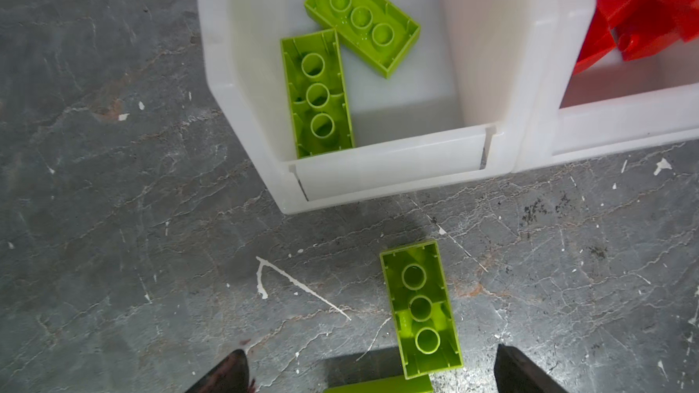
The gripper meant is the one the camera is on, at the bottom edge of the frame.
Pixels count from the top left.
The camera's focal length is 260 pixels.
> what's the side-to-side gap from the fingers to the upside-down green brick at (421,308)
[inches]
right by 1.0 inches
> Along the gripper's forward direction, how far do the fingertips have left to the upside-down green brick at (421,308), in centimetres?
approx. 4.6 centimetres
